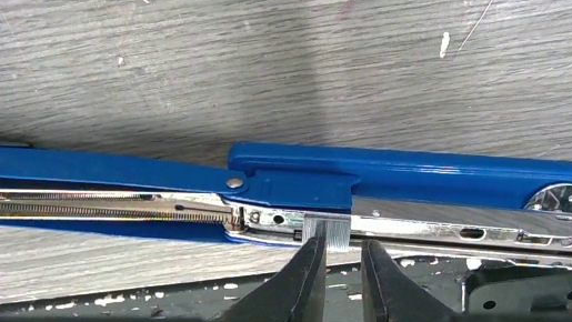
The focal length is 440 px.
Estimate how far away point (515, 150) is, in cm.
17.3
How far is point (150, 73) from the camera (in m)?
0.15
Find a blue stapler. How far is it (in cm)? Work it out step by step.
Position in the image: (517, 211)
Edges: (300, 244), (307, 147)
Apparent size = sqrt((307 - 300)**2 + (244 - 147)**2) = 97 px
True size ~ 3.7 cm
Distance from the camera = focal length * true size / apparent size = 440 * 3.7 / 97 = 16.8 cm
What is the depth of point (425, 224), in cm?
15.6
